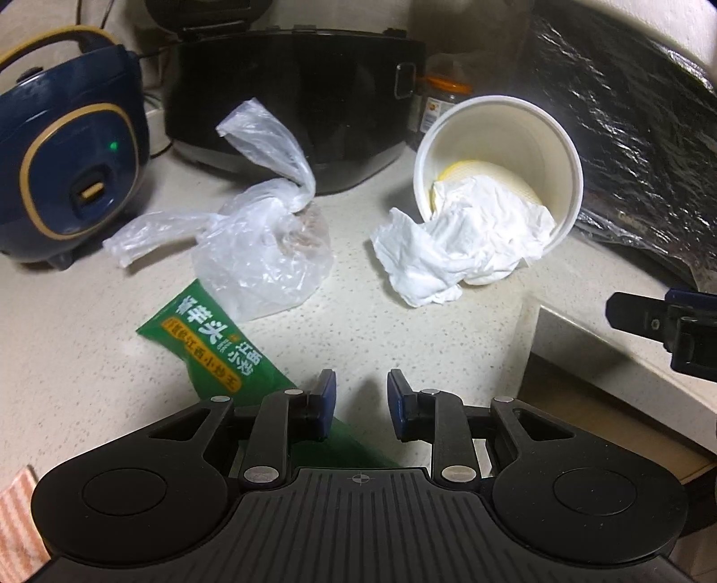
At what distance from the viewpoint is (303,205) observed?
262mm

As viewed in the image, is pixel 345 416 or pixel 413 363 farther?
pixel 413 363

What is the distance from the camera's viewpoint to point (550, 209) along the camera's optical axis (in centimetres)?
26.5

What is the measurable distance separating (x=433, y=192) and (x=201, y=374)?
228mm

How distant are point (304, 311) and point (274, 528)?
190 millimetres

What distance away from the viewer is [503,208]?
0.859ft

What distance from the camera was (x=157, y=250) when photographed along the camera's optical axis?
260mm

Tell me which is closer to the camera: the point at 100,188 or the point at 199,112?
the point at 100,188

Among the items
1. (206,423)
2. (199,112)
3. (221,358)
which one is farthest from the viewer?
(199,112)

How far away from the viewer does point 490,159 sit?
28.9cm

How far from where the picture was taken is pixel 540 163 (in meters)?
0.261

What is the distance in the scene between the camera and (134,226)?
0.209 metres

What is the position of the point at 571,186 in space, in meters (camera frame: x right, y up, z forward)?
(0.182, 0.094, 0.236)

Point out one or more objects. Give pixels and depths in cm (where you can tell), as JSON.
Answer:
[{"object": "striped cloth", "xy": [16, 516]}, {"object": "knotted clear plastic bag", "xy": [265, 251]}, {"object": "navy rice cooker", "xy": [67, 153]}, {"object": "white paper cup", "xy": [502, 148], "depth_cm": 27.7}, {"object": "crumpled white tissue", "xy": [453, 251], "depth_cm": 23.7}, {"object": "green snack wrapper", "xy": [215, 341], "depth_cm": 16.6}]

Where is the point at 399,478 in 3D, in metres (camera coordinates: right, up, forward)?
(0.008, -0.036, 0.060)

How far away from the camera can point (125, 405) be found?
0.535 feet

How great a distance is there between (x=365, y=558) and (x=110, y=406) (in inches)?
7.88

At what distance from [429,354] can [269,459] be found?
6.47 inches
